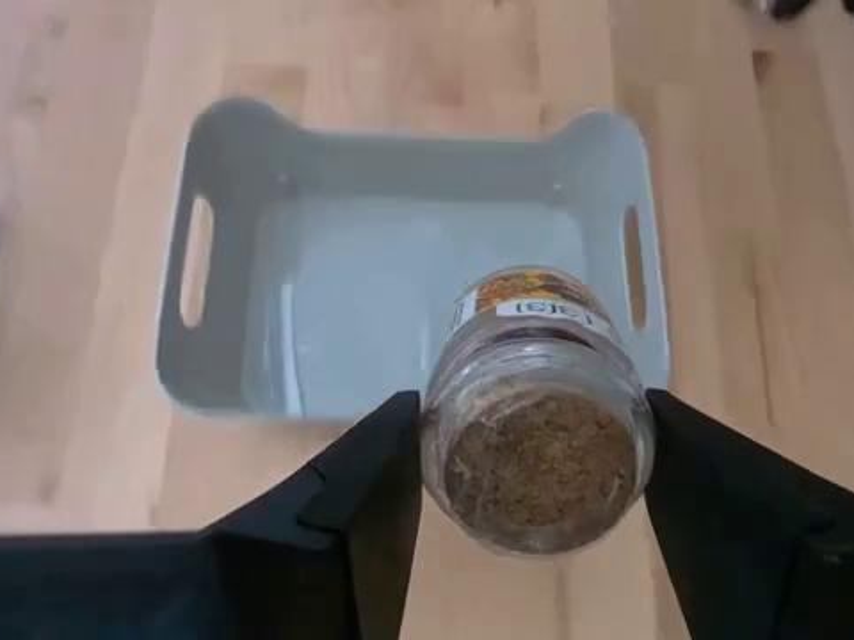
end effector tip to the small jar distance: 2.3 centimeters
